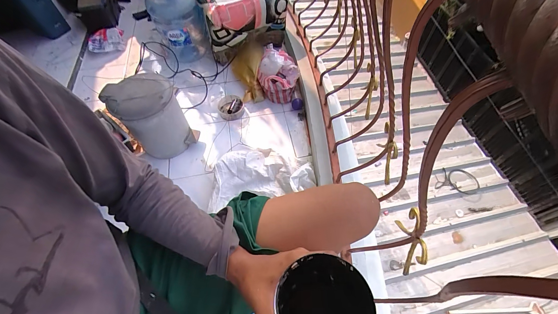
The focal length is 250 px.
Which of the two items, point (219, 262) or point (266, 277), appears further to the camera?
point (219, 262)

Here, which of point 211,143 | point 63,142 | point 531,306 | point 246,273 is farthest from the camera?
point 531,306

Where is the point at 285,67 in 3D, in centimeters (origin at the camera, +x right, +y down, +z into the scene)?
(3.1, -45.9, 126.7)

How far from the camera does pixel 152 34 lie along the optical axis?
1641 mm

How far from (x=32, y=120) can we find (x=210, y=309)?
0.33 metres

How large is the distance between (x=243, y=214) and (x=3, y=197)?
0.27m

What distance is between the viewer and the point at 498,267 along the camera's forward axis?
72.84 inches

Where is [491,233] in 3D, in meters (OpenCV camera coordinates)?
(1.708, 0.613, 1.994)

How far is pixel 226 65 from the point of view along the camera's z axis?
61.46 inches

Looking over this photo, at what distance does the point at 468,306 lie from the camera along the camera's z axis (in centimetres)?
170.6

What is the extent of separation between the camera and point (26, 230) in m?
0.21

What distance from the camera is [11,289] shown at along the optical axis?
20.0cm

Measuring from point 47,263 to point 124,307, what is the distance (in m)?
0.12

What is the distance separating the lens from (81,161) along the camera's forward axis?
0.883 feet

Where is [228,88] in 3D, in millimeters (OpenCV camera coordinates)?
(-310, -424, 1528)

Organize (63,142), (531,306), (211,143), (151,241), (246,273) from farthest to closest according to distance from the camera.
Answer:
1. (531,306)
2. (211,143)
3. (151,241)
4. (246,273)
5. (63,142)

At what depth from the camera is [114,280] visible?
11.77 inches

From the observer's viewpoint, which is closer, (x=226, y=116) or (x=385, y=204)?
(x=226, y=116)

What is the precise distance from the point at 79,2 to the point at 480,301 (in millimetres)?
3397

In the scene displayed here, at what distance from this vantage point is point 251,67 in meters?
1.50

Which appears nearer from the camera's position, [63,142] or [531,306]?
[63,142]

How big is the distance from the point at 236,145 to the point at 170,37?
30.01 inches

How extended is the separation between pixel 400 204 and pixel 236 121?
156.7 centimetres
